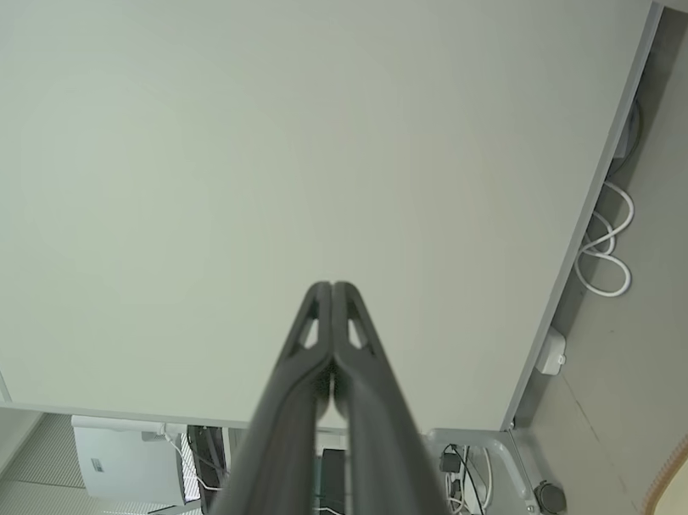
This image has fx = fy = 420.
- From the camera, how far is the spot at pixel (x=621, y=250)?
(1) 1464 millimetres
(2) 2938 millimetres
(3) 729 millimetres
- (3) 729 millimetres
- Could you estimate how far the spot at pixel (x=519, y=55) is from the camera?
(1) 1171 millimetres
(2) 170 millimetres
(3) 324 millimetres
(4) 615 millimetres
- (4) 615 millimetres
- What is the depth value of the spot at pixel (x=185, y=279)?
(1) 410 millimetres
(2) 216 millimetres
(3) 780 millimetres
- (3) 780 millimetres
